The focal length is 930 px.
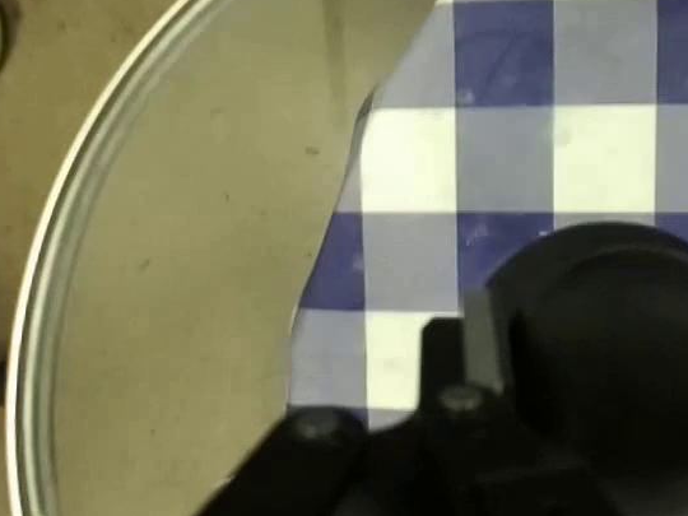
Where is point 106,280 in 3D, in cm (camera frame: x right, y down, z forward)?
(-5.5, 0.5, 22.7)

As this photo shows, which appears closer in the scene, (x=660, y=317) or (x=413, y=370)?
(x=660, y=317)

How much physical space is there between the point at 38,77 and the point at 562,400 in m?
1.197

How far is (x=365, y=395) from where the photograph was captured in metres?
0.424

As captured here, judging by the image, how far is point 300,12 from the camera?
0.229m

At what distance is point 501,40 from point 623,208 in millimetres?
86

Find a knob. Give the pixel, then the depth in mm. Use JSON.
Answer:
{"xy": [635, 361], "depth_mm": 157}

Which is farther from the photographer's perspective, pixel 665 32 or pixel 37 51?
pixel 37 51

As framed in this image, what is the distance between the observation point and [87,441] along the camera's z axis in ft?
0.742

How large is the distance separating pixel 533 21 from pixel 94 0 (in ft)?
3.078

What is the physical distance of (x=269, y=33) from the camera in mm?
228

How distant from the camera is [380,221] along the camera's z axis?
40.8 centimetres

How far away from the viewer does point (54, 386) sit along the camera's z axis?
0.226m

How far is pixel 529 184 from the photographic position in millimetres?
384

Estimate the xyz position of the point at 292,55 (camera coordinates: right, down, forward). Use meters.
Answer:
(-0.012, -0.049, 0.229)

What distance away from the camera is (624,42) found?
364 millimetres

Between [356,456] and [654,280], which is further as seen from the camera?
[654,280]

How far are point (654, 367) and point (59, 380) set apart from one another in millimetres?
138
